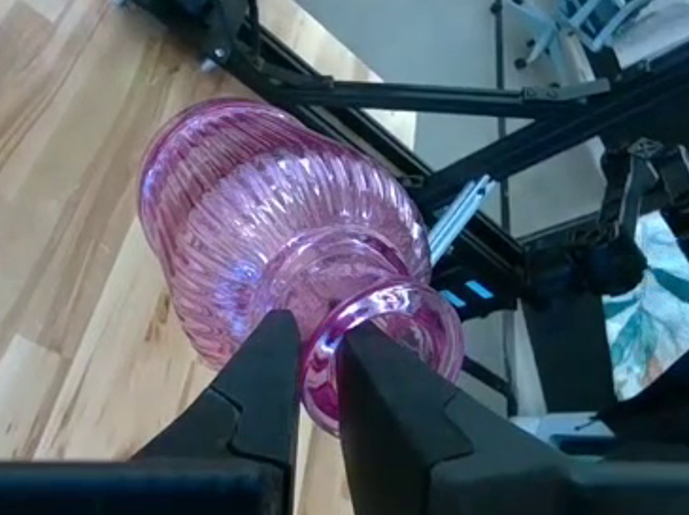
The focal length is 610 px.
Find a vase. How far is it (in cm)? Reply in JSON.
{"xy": [282, 221], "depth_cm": 12.5}
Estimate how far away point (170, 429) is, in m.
0.065
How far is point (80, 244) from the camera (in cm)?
46.5
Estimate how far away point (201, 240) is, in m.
0.129
